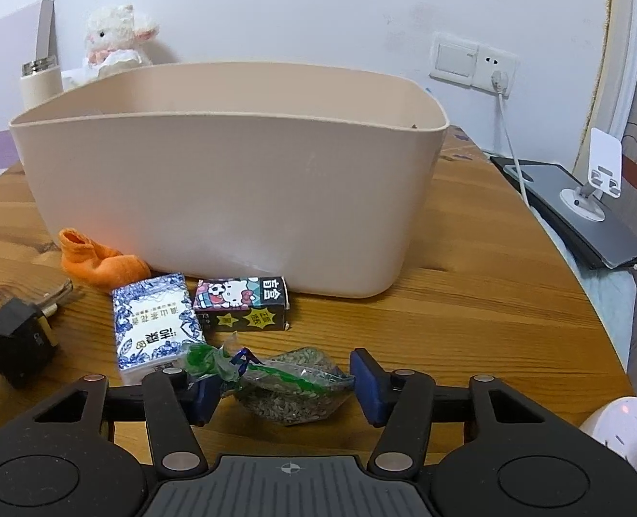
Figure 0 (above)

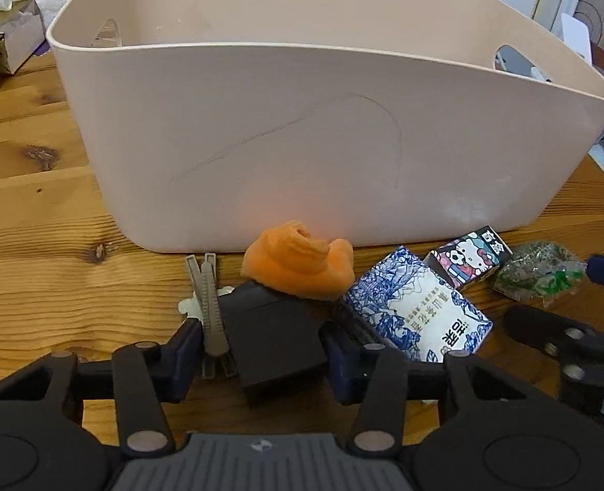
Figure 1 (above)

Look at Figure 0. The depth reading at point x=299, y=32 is 0.559 m.
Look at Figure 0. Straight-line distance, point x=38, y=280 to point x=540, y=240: 0.461 m.
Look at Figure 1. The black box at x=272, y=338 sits 0.133 m from the camera.
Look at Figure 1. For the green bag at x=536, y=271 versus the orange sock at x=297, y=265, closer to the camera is the orange sock.
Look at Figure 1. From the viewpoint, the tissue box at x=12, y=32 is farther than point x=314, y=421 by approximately 0.123 m.
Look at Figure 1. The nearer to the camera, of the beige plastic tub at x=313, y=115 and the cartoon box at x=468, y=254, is the beige plastic tub.
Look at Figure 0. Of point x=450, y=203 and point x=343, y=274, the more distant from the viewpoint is point x=450, y=203.
